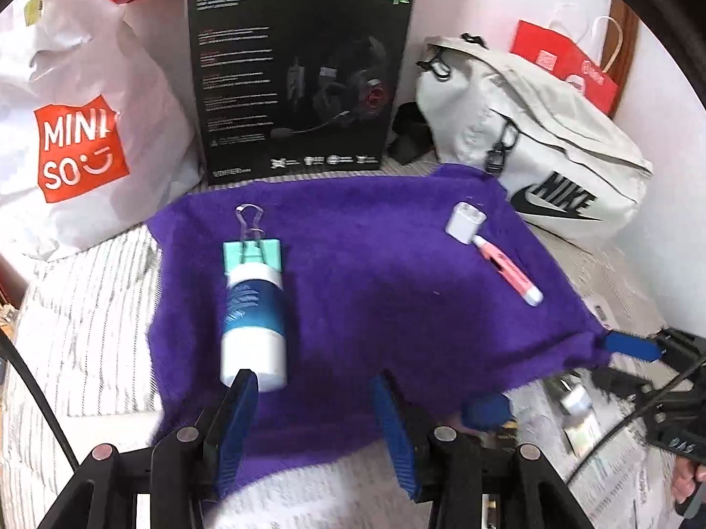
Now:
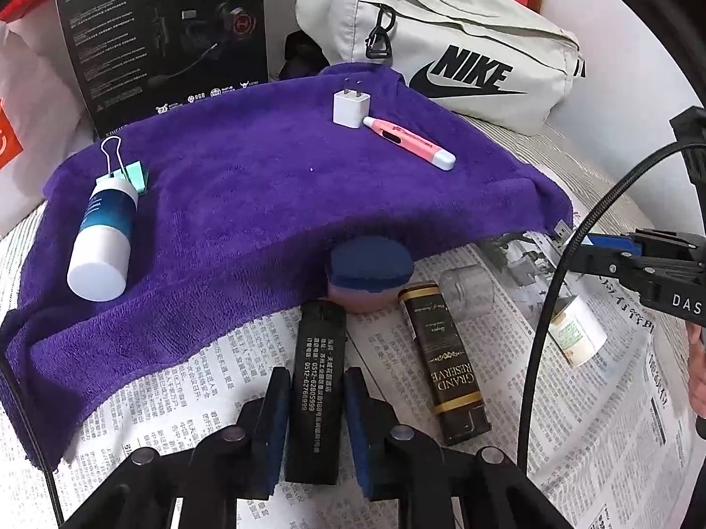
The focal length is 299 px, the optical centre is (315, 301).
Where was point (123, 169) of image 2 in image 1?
[259, 242]
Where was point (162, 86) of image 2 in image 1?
[284, 139]
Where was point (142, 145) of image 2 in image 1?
[271, 210]
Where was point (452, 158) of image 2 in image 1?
[540, 297]
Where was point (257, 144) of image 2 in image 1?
[386, 246]
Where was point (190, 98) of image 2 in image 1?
[308, 159]
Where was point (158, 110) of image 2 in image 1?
[274, 162]
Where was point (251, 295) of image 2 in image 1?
hidden
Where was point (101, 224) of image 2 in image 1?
[264, 327]
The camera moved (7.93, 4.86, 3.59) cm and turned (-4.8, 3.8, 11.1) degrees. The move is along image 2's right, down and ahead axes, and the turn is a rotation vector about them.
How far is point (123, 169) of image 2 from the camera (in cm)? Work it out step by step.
In image 1: (259, 242)
Lens distortion: too large to triangulate
Depth ≈ 17.4 cm
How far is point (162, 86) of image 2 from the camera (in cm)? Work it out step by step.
In image 1: (284, 139)
Lens distortion: too large to triangulate
Depth ≈ 22.5 cm
